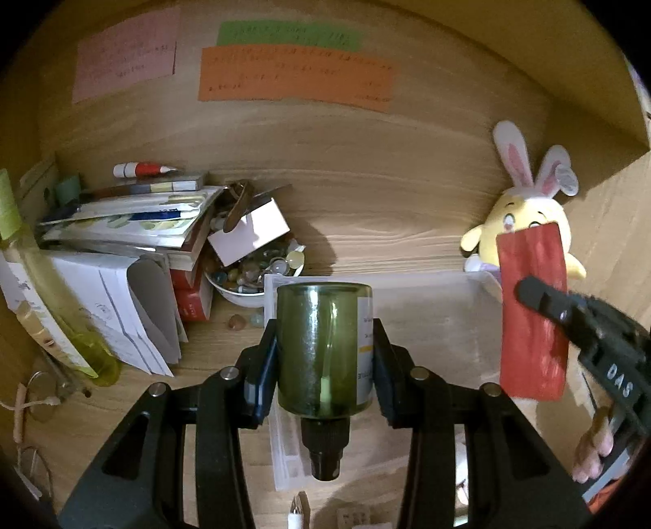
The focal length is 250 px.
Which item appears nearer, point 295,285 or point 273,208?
point 295,285

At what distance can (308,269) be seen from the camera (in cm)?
35.4

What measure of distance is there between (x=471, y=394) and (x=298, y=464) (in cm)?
15.0

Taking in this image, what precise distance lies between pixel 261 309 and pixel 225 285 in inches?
1.96

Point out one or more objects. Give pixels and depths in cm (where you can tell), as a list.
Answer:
- green glass bottle [322, 346]
- red envelope [531, 309]: 12.1 cm
- clear plastic bin [440, 322]
- white box [248, 232]: 22.1 cm
- wooden back wall [387, 195]: 31.3 cm

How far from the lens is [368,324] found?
0.094 meters

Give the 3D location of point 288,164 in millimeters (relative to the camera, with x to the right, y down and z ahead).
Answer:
(-41, -111, 262)

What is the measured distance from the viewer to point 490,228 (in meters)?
0.322

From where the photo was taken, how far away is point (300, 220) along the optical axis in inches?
12.16

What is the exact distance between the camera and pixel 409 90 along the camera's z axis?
0.228 meters

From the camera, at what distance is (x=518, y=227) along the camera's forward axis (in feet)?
0.887

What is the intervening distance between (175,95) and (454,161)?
0.356 metres

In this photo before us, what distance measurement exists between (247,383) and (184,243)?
6.27 inches

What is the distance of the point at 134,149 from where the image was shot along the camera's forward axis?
19.8cm

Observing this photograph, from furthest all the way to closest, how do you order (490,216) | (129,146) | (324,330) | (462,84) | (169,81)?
1. (490,216)
2. (462,84)
3. (129,146)
4. (169,81)
5. (324,330)

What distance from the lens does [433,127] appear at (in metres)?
0.261

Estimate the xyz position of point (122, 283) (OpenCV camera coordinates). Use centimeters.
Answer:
(-12.8, 1.2, 11.9)

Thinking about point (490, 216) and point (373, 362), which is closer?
point (373, 362)
